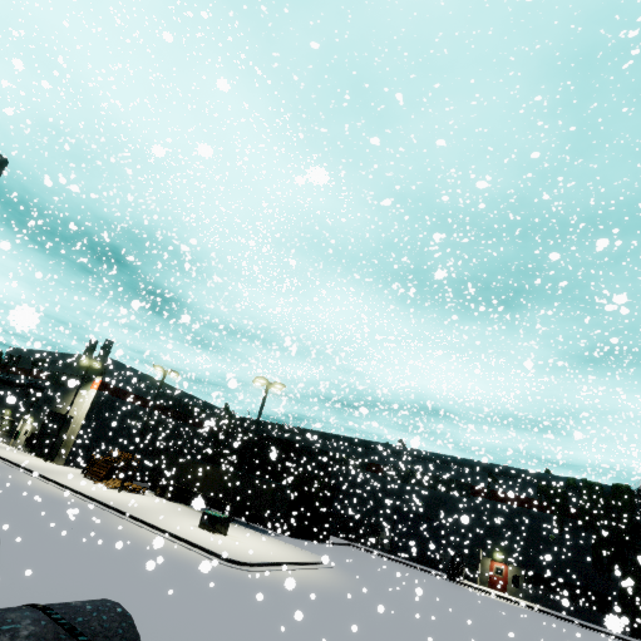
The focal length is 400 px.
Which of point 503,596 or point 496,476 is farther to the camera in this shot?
point 496,476

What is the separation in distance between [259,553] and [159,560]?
13.7 m

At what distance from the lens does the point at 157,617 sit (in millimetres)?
10154

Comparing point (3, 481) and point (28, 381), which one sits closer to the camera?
point (3, 481)

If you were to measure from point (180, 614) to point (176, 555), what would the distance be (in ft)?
22.9

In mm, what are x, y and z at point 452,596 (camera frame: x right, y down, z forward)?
(9000, 19253, 27858)

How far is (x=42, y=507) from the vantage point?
18.4 meters

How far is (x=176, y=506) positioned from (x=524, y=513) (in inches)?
1231

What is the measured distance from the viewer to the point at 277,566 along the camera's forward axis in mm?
20511

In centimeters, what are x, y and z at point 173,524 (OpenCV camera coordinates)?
(-861, 1200, 2240)

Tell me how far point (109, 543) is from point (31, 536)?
3.04 meters

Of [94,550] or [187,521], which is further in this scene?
[187,521]

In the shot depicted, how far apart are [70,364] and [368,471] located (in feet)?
117

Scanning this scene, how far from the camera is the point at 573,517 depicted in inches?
1432

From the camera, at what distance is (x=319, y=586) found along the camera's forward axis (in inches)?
754

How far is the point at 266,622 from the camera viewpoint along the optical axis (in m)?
12.2

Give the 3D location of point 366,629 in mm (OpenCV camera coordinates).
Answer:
(1668, 11531, 14671)

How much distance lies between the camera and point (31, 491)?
70.7ft

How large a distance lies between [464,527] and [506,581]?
5107 mm

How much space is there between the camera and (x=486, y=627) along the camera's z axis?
20990 mm

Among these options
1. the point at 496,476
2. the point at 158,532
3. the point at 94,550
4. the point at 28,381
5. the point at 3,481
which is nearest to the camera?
the point at 94,550

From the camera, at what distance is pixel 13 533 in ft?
43.7

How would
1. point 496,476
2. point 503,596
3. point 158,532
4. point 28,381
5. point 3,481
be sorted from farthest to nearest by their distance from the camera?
point 28,381, point 496,476, point 503,596, point 3,481, point 158,532
